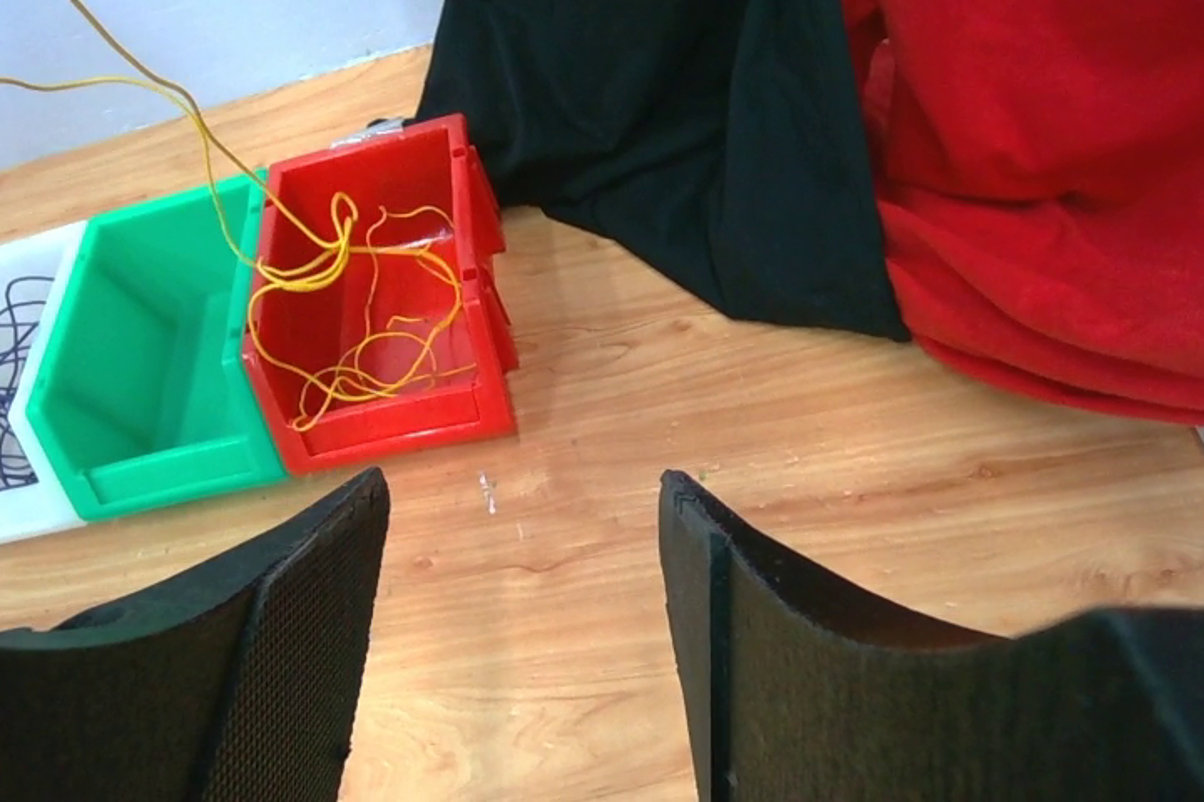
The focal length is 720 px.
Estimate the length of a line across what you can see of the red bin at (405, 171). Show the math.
Actual span ~ 12.2 cm
Edge pixels: (254, 318), (492, 273)
Apparent span = sqrt((492 - 254)**2 + (318 - 273)**2) = 242 px
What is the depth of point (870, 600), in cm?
8.3
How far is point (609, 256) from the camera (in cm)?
42.8
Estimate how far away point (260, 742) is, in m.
0.082
